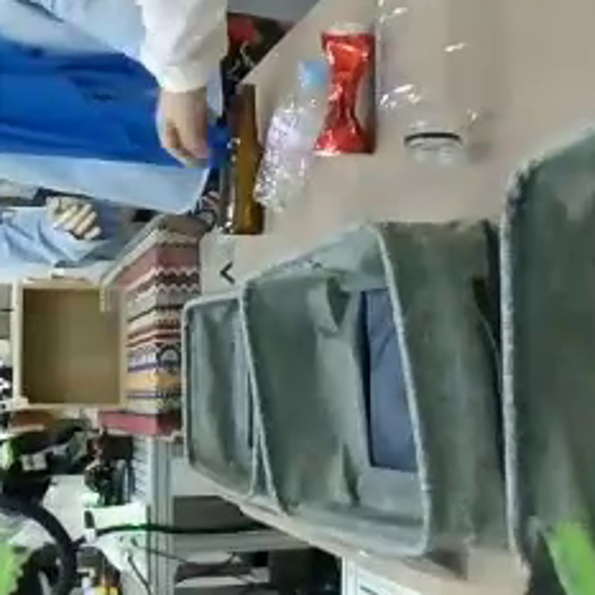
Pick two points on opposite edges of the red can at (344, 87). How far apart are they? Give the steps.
True span ≈ 11.8 cm
Edge pixels: (344, 26), (344, 151)
Span in the image = 151 - 26 = 125 px
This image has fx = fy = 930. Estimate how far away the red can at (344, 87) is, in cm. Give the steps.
Distance = focal length × true span / span in the image = 930 × 11.8 / 125 = 87.8 cm
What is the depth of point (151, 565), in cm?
228.3
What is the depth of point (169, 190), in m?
1.412
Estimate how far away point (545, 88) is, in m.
0.584
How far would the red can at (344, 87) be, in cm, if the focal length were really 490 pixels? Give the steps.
Distance = focal length × true span / span in the image = 490 × 11.8 / 125 = 46.3 cm
